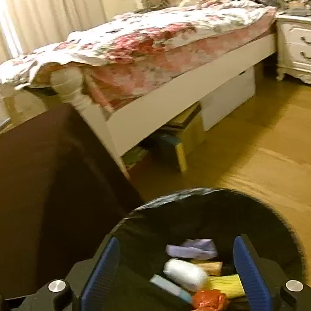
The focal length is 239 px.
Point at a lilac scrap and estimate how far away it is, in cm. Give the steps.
Location: (194, 248)
Edge pixels: (166, 249), (216, 249)
Span in pixels = 216 - 166 = 50 px
Physical span ≈ 7.9 cm
Depth = focal length * physical span / span in pixels = 239 * 7.9 / 50 = 37.8 cm
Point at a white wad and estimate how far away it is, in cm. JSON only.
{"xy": [186, 273], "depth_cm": 32.6}
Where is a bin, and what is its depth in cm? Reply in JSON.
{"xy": [138, 217], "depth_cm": 34.8}
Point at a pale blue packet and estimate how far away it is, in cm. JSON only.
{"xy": [170, 288], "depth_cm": 32.0}
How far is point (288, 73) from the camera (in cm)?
157.4
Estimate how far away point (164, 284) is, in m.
0.32
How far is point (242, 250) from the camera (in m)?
0.10
